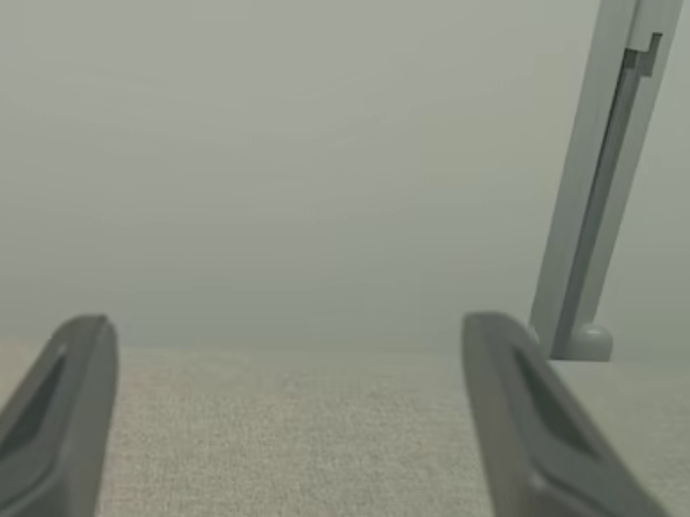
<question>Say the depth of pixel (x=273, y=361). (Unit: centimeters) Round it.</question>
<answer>Approximately 44 centimeters.</answer>
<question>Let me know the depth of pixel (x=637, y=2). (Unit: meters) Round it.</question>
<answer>0.69 meters.</answer>
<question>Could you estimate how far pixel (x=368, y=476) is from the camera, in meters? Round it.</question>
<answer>Depth: 0.34 meters.</answer>
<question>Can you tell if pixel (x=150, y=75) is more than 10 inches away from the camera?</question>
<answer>Yes</answer>
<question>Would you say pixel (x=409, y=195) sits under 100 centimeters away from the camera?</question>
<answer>Yes</answer>
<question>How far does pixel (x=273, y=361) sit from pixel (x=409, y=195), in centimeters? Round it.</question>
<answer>Approximately 31 centimeters.</answer>
